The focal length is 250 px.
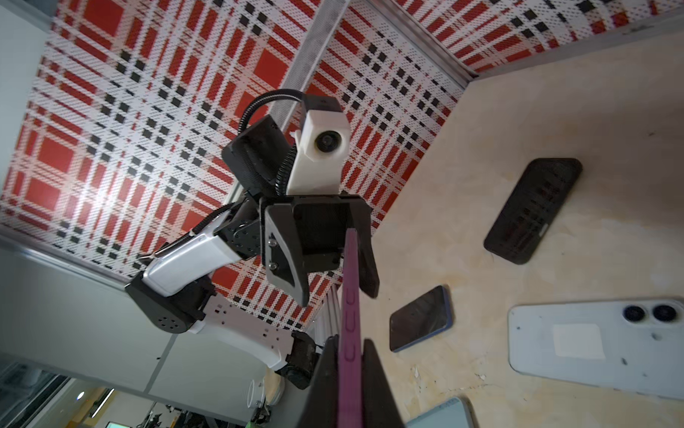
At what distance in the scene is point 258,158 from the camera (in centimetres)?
26.8

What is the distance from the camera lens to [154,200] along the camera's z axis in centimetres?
73.1

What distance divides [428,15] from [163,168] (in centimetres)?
79.9

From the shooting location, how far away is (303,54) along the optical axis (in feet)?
2.094

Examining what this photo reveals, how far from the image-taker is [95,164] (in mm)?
684

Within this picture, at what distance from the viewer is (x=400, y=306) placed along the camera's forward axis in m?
0.520

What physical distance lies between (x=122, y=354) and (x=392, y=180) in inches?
41.84

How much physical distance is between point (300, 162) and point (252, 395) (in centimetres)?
94.2

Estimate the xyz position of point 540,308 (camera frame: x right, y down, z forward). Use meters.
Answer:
(0.233, 0.103, 0.296)

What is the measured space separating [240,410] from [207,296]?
2.566ft

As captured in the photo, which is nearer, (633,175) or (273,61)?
(633,175)

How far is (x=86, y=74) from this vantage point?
62.3cm

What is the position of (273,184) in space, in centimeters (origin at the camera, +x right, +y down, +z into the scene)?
(-7.5, -3.1, 28.0)

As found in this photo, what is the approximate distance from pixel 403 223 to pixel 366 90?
0.373 m

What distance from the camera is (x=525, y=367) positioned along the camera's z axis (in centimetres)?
28.2

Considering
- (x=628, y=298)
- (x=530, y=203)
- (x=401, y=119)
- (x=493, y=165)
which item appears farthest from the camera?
(x=401, y=119)

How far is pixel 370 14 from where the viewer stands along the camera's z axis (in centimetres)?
67.1

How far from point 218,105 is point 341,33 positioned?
1.243 feet

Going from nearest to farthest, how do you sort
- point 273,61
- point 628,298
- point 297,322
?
1. point 628,298
2. point 273,61
3. point 297,322

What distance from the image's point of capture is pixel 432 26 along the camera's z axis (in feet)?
2.124

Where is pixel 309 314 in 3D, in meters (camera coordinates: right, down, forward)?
(-0.118, 0.339, 0.913)

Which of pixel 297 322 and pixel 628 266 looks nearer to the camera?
pixel 628 266

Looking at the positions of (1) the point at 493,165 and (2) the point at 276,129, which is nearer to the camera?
(2) the point at 276,129
